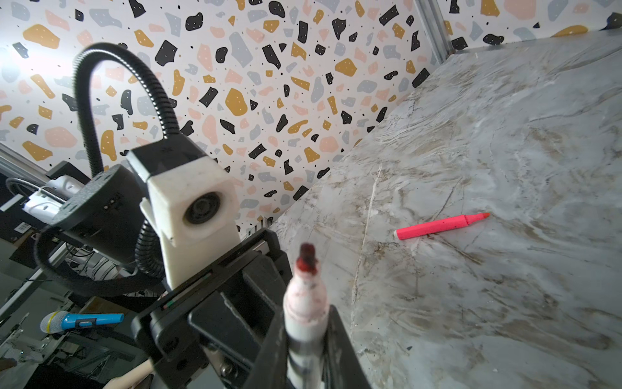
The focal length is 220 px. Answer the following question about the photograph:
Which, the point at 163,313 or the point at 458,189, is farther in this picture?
the point at 458,189

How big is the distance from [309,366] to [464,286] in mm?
266

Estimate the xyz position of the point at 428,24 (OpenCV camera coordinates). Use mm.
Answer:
(337, -433, 600)

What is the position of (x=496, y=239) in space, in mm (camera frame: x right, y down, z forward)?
(231, 54, 264)

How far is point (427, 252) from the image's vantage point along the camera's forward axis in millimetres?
310

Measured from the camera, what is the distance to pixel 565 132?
28.7cm

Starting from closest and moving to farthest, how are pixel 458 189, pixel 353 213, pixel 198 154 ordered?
pixel 198 154, pixel 458 189, pixel 353 213

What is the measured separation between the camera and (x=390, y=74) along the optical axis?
647mm

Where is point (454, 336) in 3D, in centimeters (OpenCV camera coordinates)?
(16.0, 14.5, 23.5)

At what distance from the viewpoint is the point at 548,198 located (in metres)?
0.255

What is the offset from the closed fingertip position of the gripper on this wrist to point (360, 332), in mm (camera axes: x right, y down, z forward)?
(77, 132, 208)

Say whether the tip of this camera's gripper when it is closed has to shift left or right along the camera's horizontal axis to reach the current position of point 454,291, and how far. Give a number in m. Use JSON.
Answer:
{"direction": "right", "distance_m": 0.178}

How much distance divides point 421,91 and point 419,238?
0.421m

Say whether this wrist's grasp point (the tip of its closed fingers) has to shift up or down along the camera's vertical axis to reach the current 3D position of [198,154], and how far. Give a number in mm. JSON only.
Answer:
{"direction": "up", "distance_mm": 68}

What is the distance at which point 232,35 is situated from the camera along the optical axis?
1.788 feet

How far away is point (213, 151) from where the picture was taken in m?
0.640

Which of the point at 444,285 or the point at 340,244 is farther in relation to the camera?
the point at 340,244

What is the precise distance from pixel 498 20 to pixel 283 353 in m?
0.721

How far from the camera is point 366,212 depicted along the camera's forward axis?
43.9 centimetres

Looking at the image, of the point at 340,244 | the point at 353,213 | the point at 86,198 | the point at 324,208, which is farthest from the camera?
the point at 324,208

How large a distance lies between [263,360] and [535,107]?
19.24 inches

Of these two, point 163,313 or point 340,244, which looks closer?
point 163,313

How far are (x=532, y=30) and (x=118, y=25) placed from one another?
892 millimetres

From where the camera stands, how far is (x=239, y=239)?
0.510 feet

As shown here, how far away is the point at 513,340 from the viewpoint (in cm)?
20.5

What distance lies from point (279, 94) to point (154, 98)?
547 millimetres

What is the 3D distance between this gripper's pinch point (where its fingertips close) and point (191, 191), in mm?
71
